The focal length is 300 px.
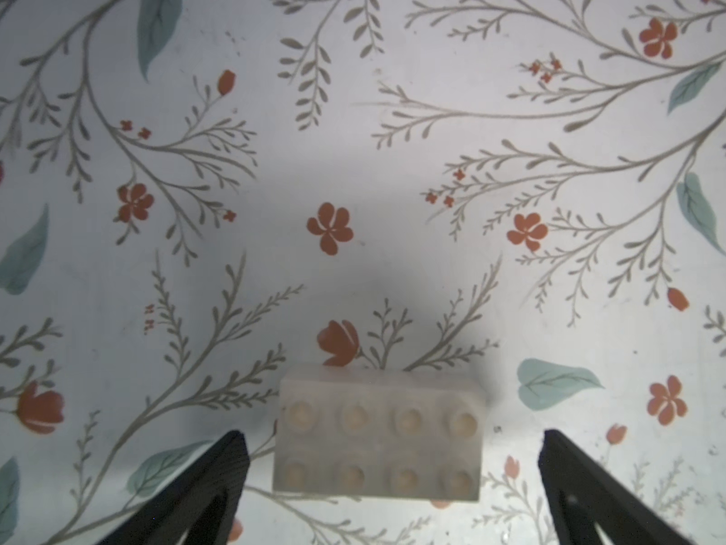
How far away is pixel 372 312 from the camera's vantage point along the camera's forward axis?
11.3 centimetres

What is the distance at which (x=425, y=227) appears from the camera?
0.113 metres

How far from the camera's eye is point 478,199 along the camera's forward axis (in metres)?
0.112

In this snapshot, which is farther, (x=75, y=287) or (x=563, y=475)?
(x=75, y=287)

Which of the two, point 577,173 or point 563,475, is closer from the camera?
point 563,475

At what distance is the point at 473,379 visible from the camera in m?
0.110

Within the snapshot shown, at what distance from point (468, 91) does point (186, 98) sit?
105 mm

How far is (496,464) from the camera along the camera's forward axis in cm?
11.0

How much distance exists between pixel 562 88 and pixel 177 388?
0.585 ft

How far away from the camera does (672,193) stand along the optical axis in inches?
4.28

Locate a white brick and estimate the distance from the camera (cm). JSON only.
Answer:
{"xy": [377, 434], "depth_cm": 9.2}

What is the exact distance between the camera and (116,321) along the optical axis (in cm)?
11.8

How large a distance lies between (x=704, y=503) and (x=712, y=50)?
167mm

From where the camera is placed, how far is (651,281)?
0.108m

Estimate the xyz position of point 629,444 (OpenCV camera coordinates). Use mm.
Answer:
(102, 61, 107)

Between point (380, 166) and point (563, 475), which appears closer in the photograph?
point (563, 475)

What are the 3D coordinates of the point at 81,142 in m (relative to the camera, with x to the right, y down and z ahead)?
(-0.100, -0.044, 0.120)

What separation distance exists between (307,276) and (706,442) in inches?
6.46
